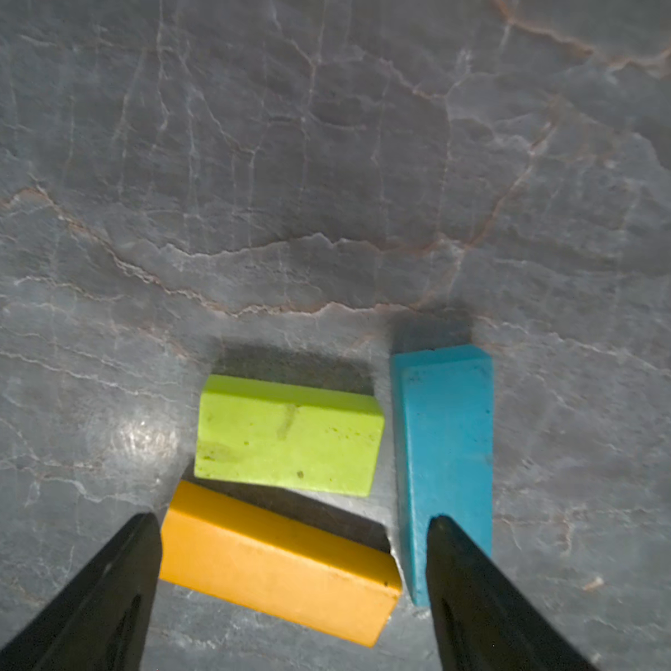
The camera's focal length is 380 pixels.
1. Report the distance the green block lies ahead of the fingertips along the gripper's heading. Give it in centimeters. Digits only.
3.3
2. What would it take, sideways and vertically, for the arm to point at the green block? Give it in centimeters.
left 0.3, then up 0.2
